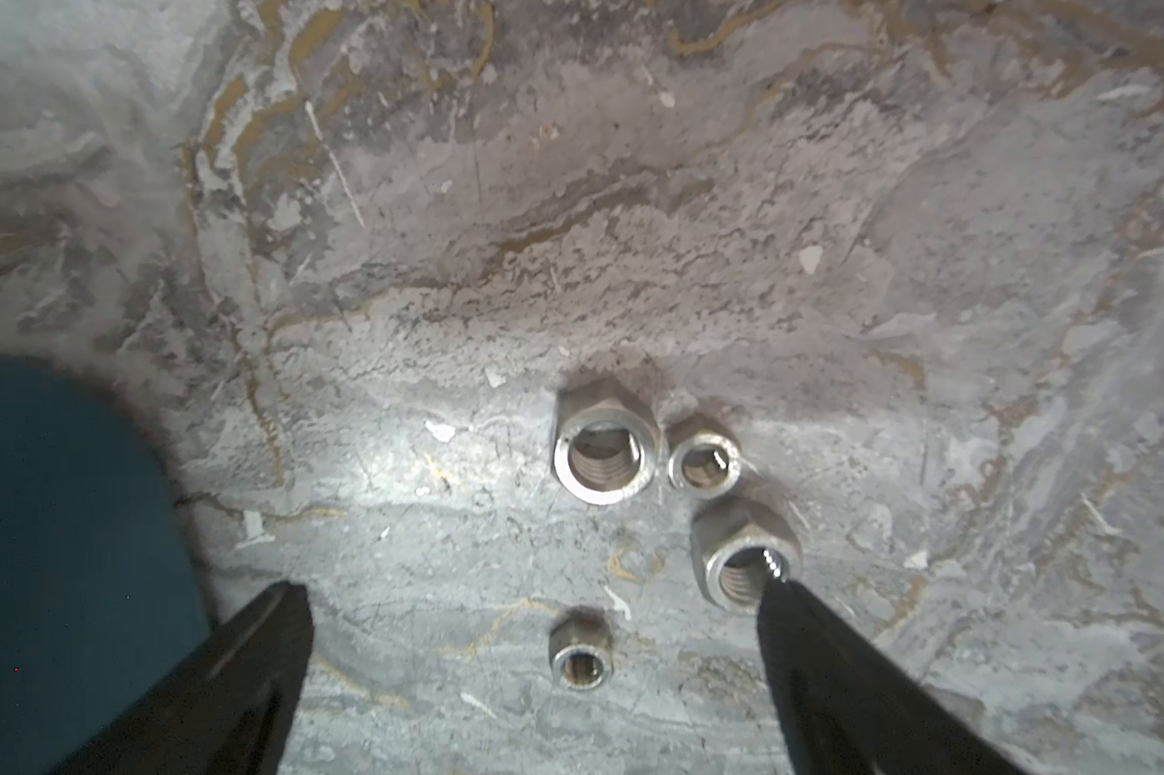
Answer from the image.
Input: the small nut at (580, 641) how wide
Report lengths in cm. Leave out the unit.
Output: 1.7
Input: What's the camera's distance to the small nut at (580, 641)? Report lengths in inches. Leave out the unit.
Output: 5.3
